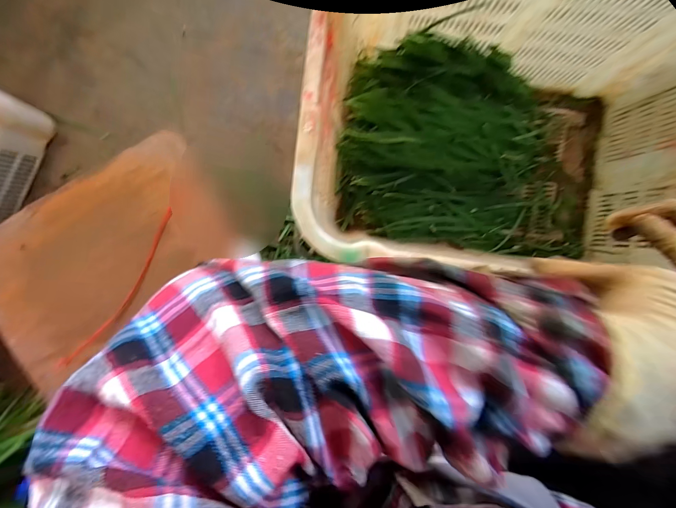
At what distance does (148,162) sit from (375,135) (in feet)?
1.313

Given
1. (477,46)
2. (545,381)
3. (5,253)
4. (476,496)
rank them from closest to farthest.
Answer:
1. (545,381)
2. (476,496)
3. (5,253)
4. (477,46)

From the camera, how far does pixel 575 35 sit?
535 millimetres

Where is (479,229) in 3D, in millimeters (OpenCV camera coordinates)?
(314, -54, 671)

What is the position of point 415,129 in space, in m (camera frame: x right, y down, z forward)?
(0.150, -0.243, 0.589)

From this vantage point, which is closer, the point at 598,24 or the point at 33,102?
the point at 598,24

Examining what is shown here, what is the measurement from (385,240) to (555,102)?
0.483 metres

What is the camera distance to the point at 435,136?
59.0 centimetres

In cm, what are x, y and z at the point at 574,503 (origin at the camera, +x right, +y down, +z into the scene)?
(18.7, 19.7, 23.9)

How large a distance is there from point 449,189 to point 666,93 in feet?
1.304

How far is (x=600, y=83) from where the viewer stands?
61.5cm

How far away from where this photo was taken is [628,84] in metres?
0.590

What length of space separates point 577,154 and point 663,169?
16.0cm

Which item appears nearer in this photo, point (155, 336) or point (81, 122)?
point (155, 336)

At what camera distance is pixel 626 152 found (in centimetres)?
60.7

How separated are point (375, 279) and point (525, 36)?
2.187 ft

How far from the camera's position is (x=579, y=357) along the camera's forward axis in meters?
0.122

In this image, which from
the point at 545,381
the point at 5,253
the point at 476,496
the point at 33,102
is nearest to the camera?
the point at 545,381

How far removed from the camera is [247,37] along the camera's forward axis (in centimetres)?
65.2

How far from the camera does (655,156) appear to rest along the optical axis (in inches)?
22.01

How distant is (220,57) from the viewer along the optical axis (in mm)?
665

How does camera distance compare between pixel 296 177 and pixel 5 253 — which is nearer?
pixel 296 177

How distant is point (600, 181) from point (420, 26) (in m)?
0.500
